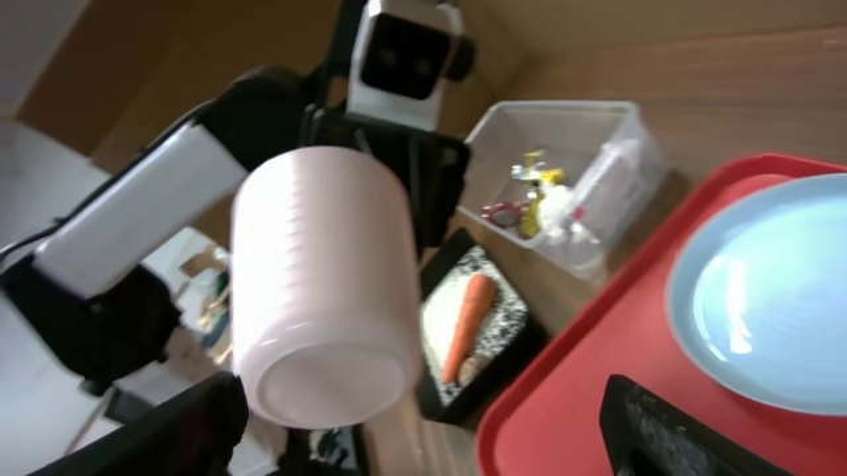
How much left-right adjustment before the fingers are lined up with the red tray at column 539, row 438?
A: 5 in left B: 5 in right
B

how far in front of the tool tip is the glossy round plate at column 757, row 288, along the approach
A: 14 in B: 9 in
B

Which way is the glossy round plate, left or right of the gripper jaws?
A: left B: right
B

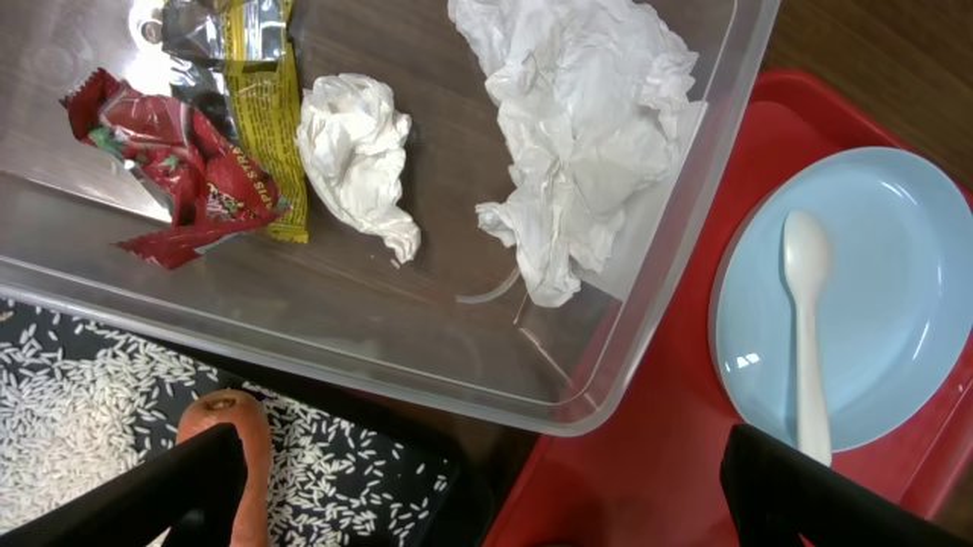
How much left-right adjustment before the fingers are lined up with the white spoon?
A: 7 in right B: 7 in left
A

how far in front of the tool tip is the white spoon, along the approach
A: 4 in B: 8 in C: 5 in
B

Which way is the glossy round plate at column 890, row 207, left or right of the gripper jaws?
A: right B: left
A

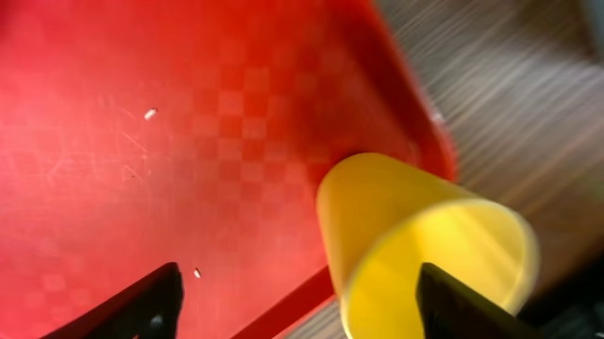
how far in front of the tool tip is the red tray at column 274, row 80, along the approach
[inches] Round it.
3 in

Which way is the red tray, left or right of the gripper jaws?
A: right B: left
B

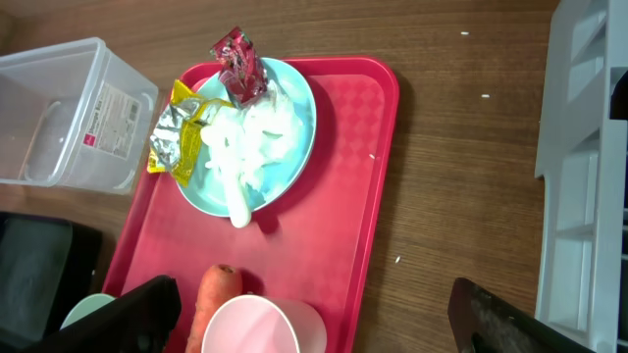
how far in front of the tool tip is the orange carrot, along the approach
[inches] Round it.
6 in

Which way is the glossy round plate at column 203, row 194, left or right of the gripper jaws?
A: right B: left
B

